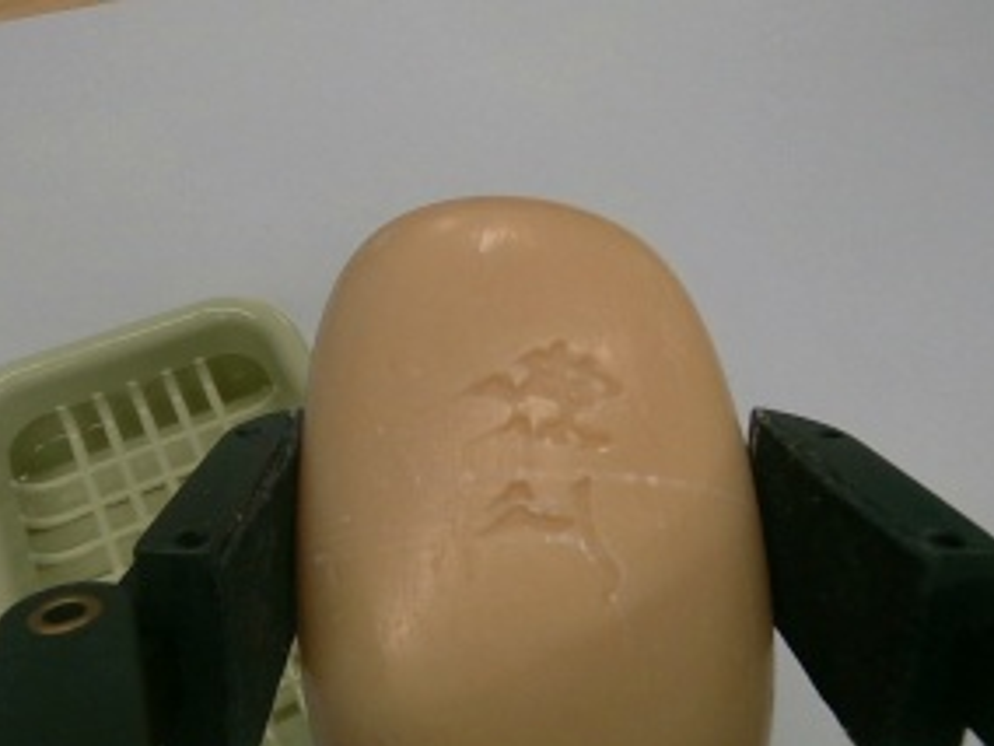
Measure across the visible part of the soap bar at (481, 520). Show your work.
True size ≈ 5.2 cm
Opposite edges: (302, 520), (757, 520)
Size in the image = 757 − 302 = 455 px
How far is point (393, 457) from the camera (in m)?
0.08
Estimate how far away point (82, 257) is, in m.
0.24
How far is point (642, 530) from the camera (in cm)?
8.0
